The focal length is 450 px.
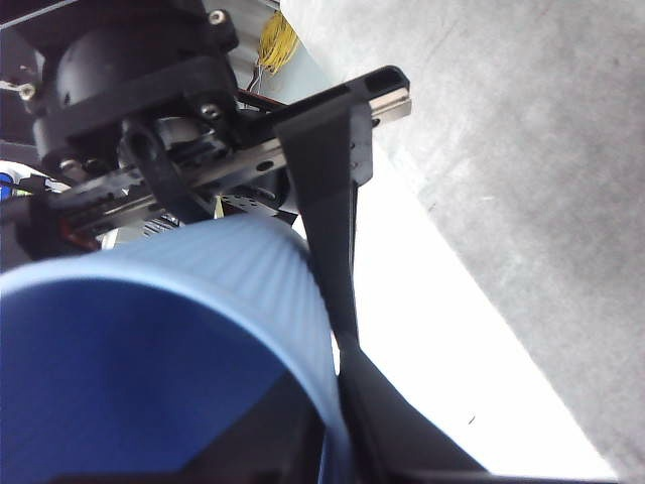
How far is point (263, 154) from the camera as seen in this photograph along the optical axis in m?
0.16

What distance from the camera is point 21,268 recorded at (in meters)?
0.08

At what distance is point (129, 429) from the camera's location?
0.425ft

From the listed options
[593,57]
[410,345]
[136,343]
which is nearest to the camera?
[136,343]

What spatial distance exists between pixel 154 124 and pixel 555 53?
0.791ft

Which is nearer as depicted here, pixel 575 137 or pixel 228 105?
pixel 228 105

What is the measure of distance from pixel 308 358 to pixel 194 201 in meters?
0.08

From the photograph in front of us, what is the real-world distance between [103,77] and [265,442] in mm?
127

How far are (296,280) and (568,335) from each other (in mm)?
191

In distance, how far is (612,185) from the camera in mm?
232

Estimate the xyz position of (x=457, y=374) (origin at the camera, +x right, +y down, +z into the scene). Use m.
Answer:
(0.081, 0.087, 0.296)

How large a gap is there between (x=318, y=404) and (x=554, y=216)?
220 mm

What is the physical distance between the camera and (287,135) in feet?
0.39

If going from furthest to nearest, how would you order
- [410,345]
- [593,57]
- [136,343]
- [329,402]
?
[410,345]
[593,57]
[136,343]
[329,402]

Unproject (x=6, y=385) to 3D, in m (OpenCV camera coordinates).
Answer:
(-0.072, 0.032, 0.101)

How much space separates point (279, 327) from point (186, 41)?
0.12 meters

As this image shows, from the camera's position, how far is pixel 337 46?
0.52m

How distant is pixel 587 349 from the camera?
23.0 cm

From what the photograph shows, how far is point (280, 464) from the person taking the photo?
0.07m

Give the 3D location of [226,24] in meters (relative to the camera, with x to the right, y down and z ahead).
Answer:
(-0.039, -0.081, 0.172)

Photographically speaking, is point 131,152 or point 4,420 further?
point 131,152

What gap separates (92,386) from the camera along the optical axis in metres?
0.12
